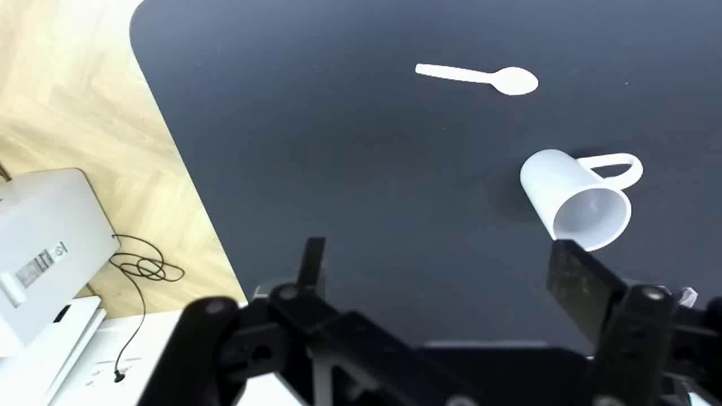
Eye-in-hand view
Please report the distance between the lens and pixel 538,49. Measure in metres. Answer: 0.488m
How far off is pixel 591,377 from whoever took this picture (metres)? Answer: 0.077m
Where along the depth axis is the whole spoon @ 513,80, counting from the camera (metres)? Answer: 0.504m
How far away from the viewer does the mug @ 555,177 sit (metres)? Answer: 0.482m
Depth order question: does pixel 221,119 come after pixel 48,107 going away from the camera? Answer: no
Tell me which of pixel 638,19 and pixel 289,210 is more distant from the lens. Answer: pixel 289,210
Please verify whether the lens is less than 0.68m from pixel 227,32. Answer: yes
